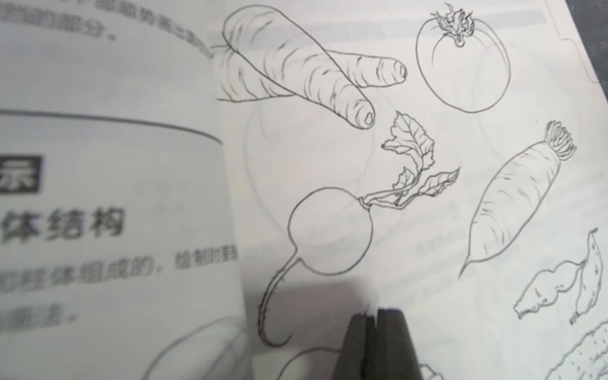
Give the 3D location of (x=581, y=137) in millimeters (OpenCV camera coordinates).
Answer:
(122, -20, 139)

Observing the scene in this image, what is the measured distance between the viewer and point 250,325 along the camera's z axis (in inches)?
4.07

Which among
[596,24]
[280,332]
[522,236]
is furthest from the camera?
[596,24]

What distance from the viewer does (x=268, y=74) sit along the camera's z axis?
11.3 centimetres

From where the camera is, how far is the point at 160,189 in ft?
0.26

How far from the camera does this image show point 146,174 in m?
0.08

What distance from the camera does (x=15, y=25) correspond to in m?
0.07

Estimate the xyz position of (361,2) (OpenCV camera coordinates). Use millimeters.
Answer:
(21, -65, 125)

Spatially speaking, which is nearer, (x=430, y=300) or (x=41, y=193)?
(x=41, y=193)

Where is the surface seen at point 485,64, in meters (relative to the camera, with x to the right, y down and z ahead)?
(0.075, -0.048, 0.134)

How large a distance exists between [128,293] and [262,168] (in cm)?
4.6

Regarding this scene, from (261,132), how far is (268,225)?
25 mm

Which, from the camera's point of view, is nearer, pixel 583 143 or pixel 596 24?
pixel 583 143

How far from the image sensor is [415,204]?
117 mm

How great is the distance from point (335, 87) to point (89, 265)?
0.255ft

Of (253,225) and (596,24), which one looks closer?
(253,225)

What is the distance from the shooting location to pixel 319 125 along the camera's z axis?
114mm

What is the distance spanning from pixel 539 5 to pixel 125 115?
0.18 m

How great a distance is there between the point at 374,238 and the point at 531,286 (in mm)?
62

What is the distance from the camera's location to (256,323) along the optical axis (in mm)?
104

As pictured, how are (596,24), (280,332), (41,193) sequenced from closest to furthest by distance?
(41,193), (280,332), (596,24)

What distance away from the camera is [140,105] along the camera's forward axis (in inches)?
3.16

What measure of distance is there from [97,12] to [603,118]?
0.19 meters
